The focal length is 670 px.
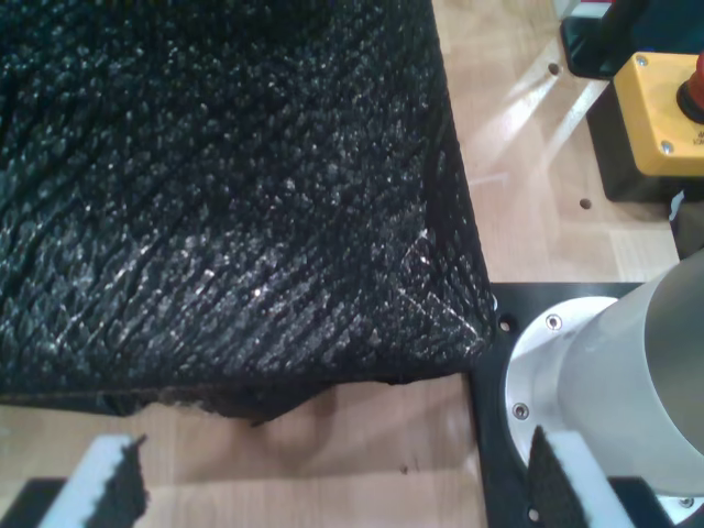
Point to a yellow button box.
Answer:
[660, 110]

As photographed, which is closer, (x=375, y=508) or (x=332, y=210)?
(x=332, y=210)

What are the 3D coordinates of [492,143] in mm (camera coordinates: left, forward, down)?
(-86, 414, -77)

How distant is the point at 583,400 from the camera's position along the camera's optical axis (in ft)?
0.994

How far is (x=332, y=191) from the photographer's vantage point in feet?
0.913

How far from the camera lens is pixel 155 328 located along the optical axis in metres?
0.244

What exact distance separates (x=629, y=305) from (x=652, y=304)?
0.075 ft

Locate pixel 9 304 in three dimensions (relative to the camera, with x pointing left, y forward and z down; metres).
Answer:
(0.121, 0.238, 0.012)

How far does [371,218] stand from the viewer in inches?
10.89

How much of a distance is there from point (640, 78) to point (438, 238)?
0.597ft

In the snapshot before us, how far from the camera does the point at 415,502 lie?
331 mm

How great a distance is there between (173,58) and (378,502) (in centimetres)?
22.7

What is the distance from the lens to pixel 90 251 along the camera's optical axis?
24.9 cm

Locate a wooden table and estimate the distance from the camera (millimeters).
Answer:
(528, 132), 421 millimeters

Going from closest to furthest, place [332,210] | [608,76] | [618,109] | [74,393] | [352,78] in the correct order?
[74,393]
[332,210]
[352,78]
[618,109]
[608,76]

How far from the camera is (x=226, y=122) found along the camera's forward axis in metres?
0.283

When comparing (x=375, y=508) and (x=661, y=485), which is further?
(x=375, y=508)

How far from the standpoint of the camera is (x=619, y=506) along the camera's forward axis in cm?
10.0

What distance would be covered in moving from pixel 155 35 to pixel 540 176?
0.236 meters
